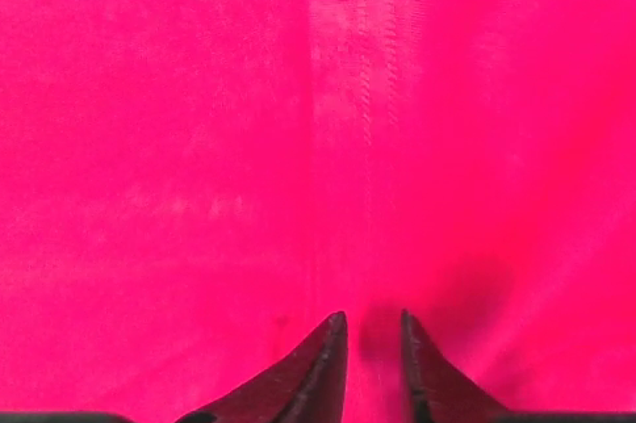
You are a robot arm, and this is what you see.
How far are you from the red cloth at pixel (532, 149)? Measure from the fingertips. Give it in centimetres. No need to be exact.
Answer:
7 cm
